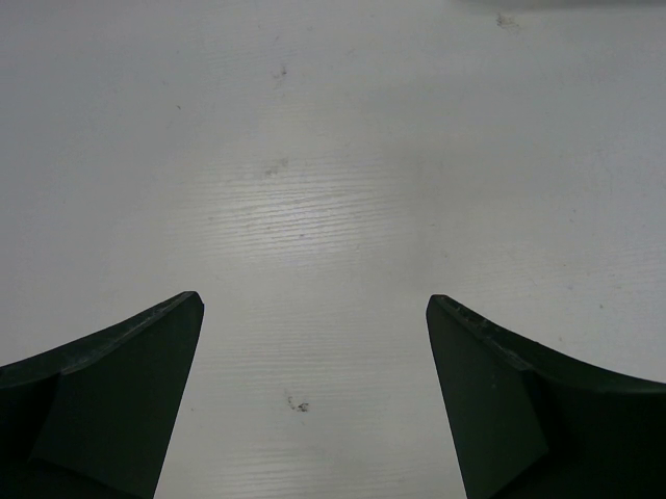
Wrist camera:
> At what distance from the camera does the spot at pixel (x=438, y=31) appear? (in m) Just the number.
0.345
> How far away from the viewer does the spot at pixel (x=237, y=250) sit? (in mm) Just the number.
325
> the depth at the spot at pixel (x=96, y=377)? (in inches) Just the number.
3.3
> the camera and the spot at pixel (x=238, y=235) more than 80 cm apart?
No.
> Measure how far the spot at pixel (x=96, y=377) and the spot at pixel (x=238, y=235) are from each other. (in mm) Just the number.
248
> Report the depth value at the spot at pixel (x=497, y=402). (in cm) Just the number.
9.0
